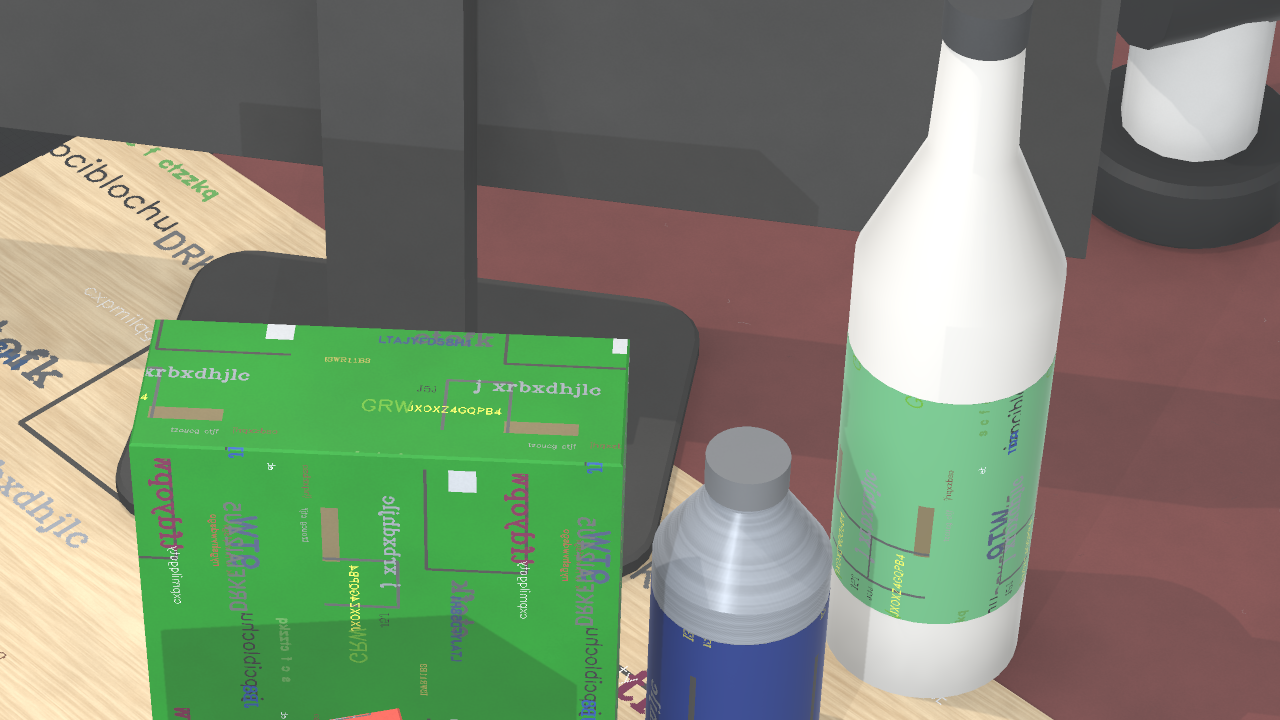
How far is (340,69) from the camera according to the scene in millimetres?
1356

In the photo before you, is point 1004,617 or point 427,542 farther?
point 1004,617

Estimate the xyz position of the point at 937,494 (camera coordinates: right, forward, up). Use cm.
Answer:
(10.8, 132.2, -4.9)

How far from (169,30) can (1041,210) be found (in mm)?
349

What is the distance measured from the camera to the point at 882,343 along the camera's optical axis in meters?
1.291

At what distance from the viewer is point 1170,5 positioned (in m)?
1.518

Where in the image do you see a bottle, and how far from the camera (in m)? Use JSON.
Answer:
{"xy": [739, 592], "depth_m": 1.272}

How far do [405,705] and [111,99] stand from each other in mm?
301

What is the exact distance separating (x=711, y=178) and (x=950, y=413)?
0.157 metres

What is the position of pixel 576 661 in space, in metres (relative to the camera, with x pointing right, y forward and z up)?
(-0.022, 1.240, -0.103)

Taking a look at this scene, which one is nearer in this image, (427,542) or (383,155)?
(427,542)

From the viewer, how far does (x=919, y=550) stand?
1342mm

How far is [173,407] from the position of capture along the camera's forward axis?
1.196 meters

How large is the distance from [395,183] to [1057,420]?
312 millimetres

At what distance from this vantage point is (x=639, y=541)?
1439 millimetres

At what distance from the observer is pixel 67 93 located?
1.419 m

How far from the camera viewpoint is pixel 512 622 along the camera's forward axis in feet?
4.030

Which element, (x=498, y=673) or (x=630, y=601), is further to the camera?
(x=630, y=601)
